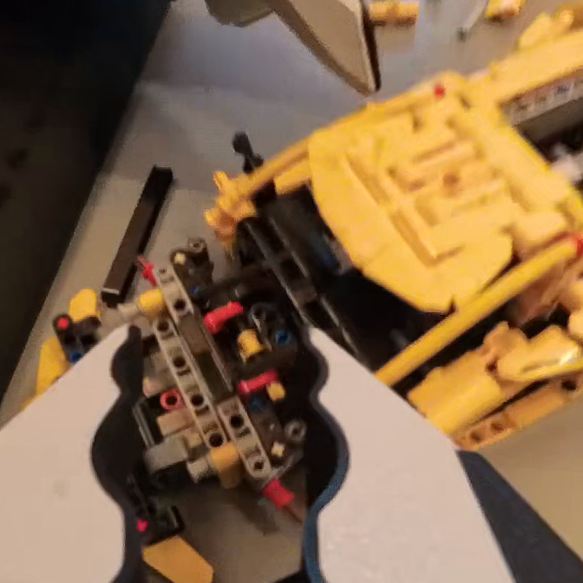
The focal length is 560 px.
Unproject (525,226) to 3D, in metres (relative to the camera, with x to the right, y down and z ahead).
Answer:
(0.060, -0.015, 0.162)

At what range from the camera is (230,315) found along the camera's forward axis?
18.9 cm

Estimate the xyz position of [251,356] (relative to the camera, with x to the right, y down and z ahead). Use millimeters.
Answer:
(-14, 23, 185)

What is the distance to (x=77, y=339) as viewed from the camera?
19.7cm

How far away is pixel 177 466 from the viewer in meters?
0.171

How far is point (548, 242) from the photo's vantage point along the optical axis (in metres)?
0.163

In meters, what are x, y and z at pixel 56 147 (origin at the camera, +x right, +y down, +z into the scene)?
(-0.105, -0.061, 0.251)

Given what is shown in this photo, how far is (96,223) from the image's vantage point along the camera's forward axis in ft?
0.827

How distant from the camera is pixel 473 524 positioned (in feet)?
0.257

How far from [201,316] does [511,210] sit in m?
0.099

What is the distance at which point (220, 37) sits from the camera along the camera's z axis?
0.319 m

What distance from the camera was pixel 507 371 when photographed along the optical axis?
6.47 inches

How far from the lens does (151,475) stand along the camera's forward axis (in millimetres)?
167
